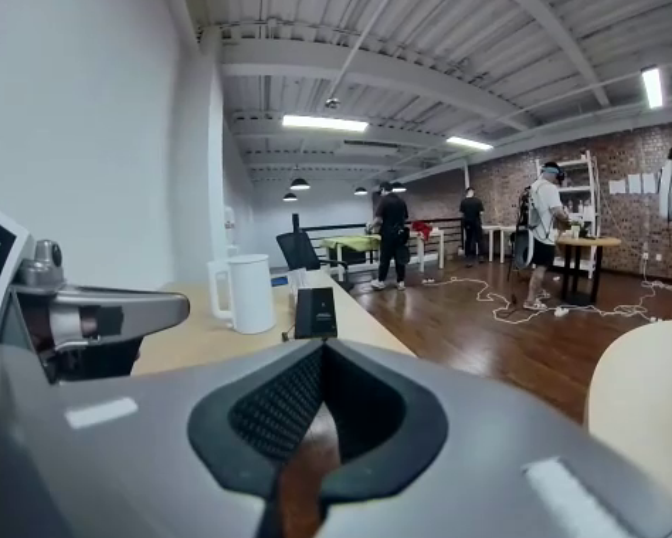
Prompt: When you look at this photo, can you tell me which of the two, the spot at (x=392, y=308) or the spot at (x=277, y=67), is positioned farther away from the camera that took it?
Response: the spot at (x=392, y=308)

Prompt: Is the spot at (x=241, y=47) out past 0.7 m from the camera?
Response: yep

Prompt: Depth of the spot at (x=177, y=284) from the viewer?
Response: about 1.13 m

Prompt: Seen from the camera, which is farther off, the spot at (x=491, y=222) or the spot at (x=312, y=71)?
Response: the spot at (x=491, y=222)

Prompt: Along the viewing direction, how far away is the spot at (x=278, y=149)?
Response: about 4.49 m

